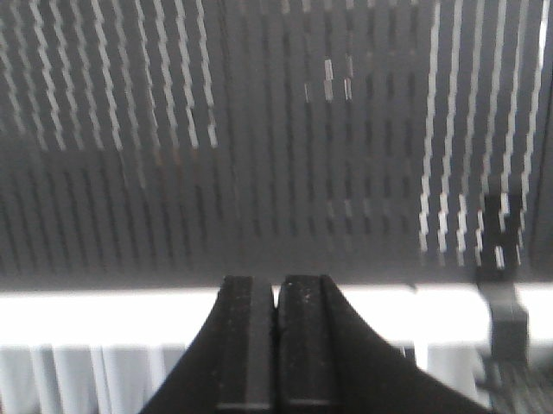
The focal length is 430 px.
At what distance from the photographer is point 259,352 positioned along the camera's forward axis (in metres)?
0.080

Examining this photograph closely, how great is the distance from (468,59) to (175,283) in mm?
311

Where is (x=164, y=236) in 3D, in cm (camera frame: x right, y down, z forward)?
(-9.8, 3.9, 38.3)

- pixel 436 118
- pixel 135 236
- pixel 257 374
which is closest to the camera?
pixel 257 374

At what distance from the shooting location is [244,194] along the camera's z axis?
36.8 cm

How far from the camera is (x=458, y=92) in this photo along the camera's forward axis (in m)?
0.336

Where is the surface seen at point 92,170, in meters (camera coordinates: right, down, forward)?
(-0.156, -0.020, 0.370)

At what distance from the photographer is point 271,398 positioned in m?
0.070

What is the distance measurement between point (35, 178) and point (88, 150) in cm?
5.6

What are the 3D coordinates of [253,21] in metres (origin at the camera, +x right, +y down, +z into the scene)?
(-0.016, -0.134, 0.333)

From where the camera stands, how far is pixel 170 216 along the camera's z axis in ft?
1.238

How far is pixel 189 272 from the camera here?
39.2cm

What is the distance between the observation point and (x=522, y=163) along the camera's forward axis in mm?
348

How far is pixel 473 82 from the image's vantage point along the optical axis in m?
0.334

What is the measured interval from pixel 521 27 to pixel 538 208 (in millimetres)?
145

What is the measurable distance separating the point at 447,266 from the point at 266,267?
158 mm

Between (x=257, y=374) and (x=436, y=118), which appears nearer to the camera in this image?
(x=257, y=374)

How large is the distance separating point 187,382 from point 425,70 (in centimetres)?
32.1

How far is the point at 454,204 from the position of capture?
1.183ft

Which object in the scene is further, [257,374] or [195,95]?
[195,95]

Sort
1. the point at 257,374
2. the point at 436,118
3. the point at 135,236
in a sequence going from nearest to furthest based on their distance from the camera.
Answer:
the point at 257,374
the point at 436,118
the point at 135,236

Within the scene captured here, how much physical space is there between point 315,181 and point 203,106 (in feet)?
0.367

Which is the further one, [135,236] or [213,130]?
[135,236]
